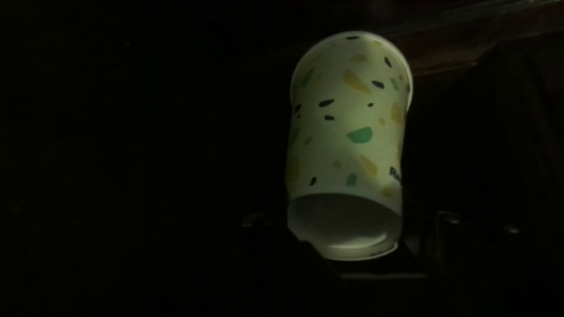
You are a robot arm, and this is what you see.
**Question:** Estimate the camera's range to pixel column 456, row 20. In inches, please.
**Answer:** 7.5 in

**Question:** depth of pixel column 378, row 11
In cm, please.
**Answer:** 19.8 cm

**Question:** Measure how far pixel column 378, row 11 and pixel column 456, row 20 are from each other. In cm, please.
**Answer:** 4.4 cm

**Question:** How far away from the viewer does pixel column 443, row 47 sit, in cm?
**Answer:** 20.2 cm

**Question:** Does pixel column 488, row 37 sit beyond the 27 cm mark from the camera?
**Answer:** No

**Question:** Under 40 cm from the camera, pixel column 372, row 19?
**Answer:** Yes

